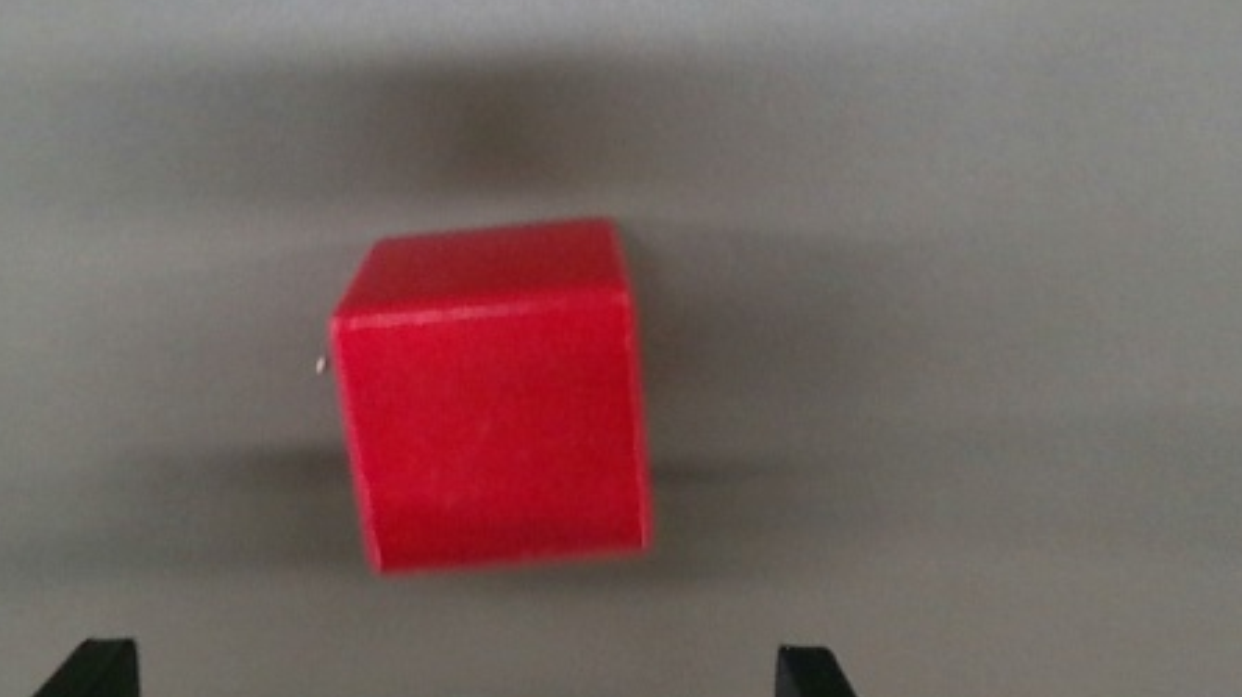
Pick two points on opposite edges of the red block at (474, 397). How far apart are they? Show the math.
Actual size: about 4.9 cm
Edges: (343, 409), (636, 383)
Size in pixels = sqrt((636 - 343)^2 + (409 - 383)^2) = 294 px
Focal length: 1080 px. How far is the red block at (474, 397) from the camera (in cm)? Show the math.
Depth = focal length * actual size / size in pixels = 1080 * 4.9 / 294 = 18.0 cm
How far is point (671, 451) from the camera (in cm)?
23.6
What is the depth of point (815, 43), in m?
0.211
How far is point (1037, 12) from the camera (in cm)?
20.9
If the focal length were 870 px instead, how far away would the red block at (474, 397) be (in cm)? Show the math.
Depth = focal length * actual size / size in pixels = 870 * 4.9 / 294 = 14.5 cm
